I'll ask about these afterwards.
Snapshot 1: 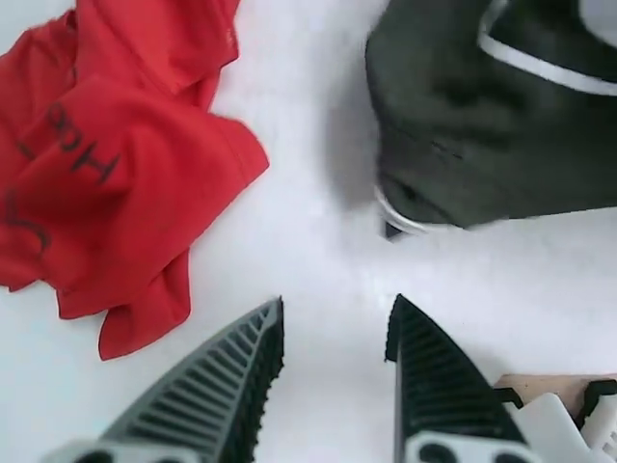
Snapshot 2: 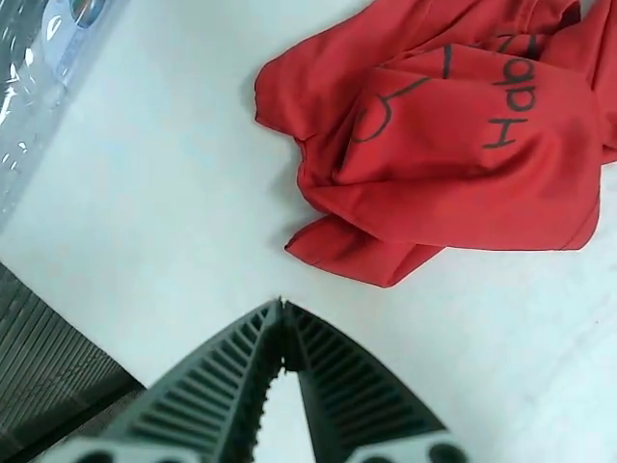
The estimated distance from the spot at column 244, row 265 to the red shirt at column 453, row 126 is 149 millimetres.
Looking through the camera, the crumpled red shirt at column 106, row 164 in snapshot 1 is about 213 millimetres away.
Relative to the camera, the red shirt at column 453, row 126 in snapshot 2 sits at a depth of 206 millimetres.
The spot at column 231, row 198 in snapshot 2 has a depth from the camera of 276 millimetres.
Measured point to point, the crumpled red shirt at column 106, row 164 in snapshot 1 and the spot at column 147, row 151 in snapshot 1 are 20 millimetres apart.
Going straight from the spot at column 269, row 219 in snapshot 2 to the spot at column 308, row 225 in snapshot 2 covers 30 millimetres.
